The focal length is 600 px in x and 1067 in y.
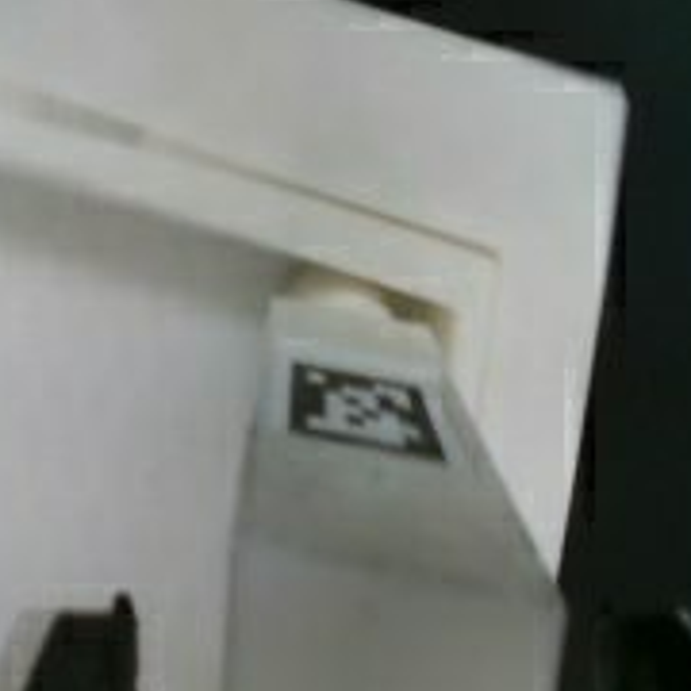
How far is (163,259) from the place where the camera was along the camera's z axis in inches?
5.49

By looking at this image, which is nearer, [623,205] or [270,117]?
[270,117]

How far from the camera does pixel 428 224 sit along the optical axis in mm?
114

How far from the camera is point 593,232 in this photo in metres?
0.116

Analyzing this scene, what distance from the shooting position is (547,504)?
12.2 centimetres

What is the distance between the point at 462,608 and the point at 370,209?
2.50 inches

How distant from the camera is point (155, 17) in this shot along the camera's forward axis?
106 mm

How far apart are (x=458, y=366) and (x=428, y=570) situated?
63 mm

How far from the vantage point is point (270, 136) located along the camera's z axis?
0.361 feet

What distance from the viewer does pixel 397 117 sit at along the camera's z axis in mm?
111

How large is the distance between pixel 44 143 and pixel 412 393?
0.072 meters

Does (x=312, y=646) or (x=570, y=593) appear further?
(x=570, y=593)

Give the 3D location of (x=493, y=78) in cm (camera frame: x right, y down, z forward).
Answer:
(2.7, -2.7, 11.1)

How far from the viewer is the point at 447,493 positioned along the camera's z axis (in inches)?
2.47

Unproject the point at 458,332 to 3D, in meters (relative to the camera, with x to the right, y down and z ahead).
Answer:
(0.022, -0.001, 0.117)

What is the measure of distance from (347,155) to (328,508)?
0.057 m

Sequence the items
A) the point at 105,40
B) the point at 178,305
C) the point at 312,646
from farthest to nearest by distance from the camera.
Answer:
the point at 178,305 > the point at 105,40 > the point at 312,646

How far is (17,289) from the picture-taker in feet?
0.453

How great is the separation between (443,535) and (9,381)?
11.9 cm

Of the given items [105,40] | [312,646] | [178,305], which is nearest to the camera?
[312,646]

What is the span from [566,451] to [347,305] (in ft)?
0.151

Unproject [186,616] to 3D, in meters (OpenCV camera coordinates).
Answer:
(-0.040, 0.038, 0.152)

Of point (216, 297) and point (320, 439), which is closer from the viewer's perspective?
point (320, 439)
